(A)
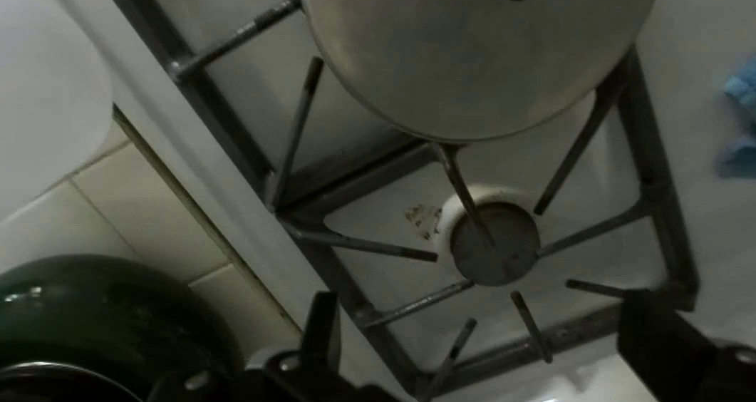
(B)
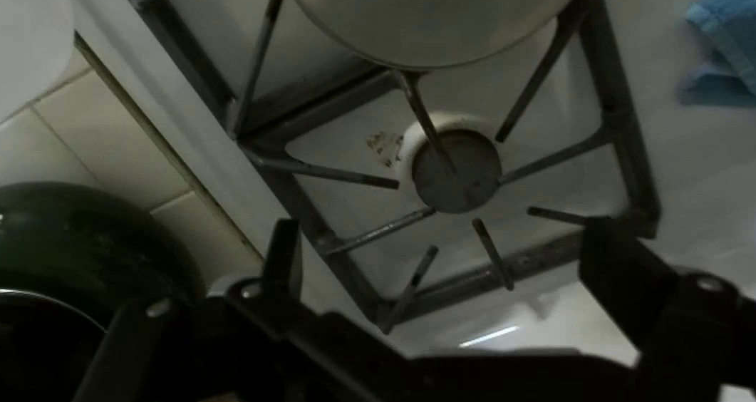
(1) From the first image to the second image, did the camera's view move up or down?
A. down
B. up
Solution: A
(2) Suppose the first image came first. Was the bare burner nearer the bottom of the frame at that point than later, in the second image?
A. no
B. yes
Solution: B
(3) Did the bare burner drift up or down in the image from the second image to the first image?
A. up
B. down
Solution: B
